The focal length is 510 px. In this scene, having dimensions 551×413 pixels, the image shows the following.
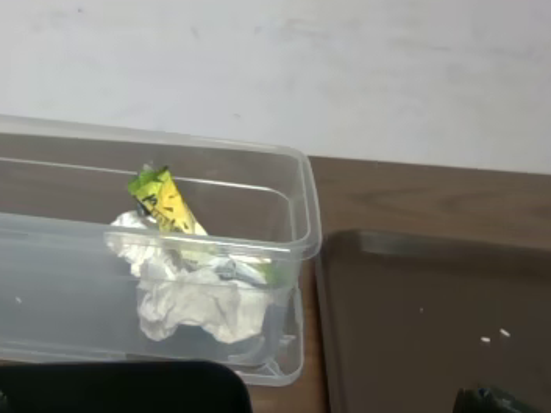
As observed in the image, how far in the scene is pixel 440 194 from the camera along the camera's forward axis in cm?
58.2

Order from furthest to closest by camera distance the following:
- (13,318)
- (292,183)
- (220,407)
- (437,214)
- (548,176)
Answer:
(548,176)
(437,214)
(292,183)
(13,318)
(220,407)

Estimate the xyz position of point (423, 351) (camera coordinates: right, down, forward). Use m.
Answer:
(0.101, 0.100, 0.352)

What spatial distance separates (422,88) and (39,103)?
1.461 ft

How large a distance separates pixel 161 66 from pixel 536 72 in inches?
16.73

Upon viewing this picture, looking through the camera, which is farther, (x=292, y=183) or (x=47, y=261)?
(x=292, y=183)

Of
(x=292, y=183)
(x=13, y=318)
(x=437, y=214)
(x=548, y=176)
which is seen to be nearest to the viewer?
(x=13, y=318)

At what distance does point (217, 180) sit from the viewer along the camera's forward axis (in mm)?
377

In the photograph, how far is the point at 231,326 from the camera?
30.6 cm

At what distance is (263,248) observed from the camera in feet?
0.85

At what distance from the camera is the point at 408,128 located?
628 mm

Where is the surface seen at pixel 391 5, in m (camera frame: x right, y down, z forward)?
(0.121, -0.213, 0.562)

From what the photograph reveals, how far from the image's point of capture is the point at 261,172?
1.224 ft

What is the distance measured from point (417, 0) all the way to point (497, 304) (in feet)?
1.09

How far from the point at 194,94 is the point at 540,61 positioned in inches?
15.46

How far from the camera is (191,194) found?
38.1 centimetres

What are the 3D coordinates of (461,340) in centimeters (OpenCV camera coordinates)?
(13.1, 9.6, 36.8)

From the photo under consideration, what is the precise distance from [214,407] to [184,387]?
2.0 cm

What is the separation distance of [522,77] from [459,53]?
0.267 feet

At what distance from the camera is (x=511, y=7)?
0.57 meters

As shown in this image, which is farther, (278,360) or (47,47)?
(47,47)

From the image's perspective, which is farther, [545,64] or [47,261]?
[545,64]

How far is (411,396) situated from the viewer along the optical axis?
315 millimetres
